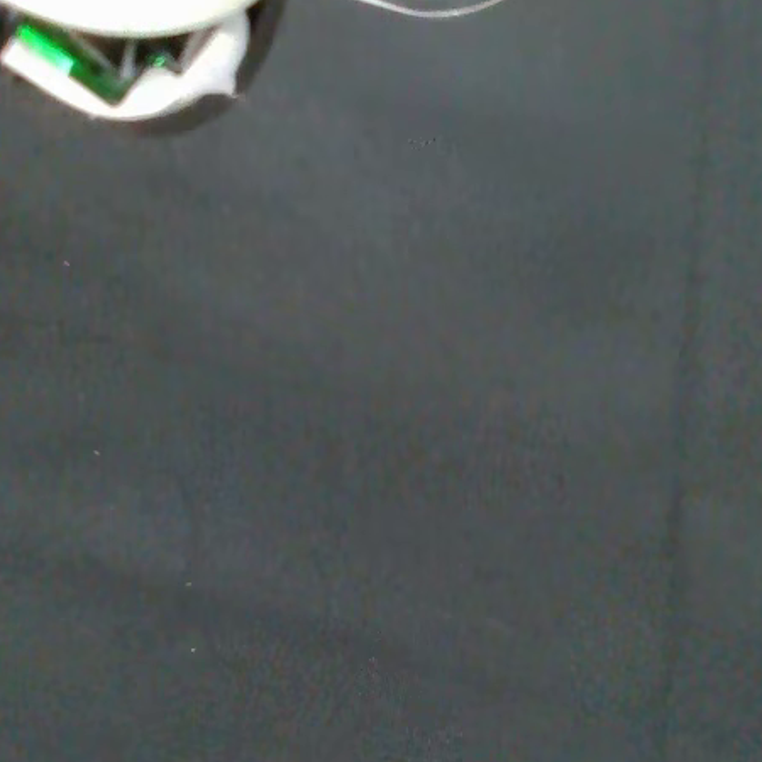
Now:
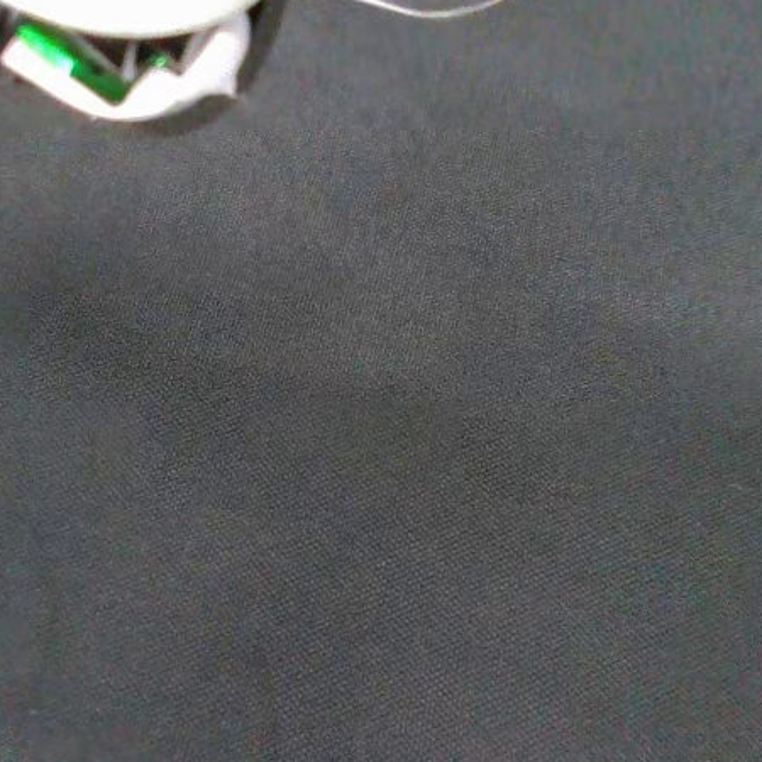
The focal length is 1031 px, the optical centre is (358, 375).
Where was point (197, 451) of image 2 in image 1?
[277, 430]
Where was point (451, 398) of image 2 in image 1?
[434, 402]
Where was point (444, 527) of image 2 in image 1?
[429, 482]
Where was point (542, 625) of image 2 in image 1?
[487, 541]
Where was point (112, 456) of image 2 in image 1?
[225, 431]
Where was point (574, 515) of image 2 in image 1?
[508, 477]
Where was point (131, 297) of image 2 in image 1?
[231, 329]
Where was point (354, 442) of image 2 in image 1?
[374, 428]
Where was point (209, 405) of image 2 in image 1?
[283, 401]
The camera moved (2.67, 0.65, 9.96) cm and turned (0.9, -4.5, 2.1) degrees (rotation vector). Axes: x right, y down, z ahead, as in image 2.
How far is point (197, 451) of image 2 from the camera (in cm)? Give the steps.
Same point in image 1: (277, 430)
Lens distortion: small
Corrected for the turn = (277, 430) rotated by (-0.9, 4.5, -2.1) degrees = (360, 448)
Disparity in x = 360 - 197 = 163 px
Pixels from centre = 360 - 358 = 2 px
Depth = (focal length · move right - pixels from centre · move ahead) / disparity = (1031 · 2.67 - 2 · 9.96) / 163 = (2752.77 - 19.92) / 163 = 2732.85 / 163 = 16.8 cm
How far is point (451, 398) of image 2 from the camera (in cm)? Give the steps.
Same point in image 1: (434, 402)
Lens distortion: small
Corrected for the turn = (434, 402) rotated by (-0.9, 4.5, -2.1) degrees = (517, 414)
Disparity in x = 517 - 451 = 66 px
Pixels from centre = 517 - 358 = 159 px
Depth = (focal length · move right - pixels from centre · move ahead) / disparity = (1031 · 2.67 - 159 · 9.96) / 66 = (2752.77 - 1583.64) / 66 = 1169.13 / 66 = 17.7 cm
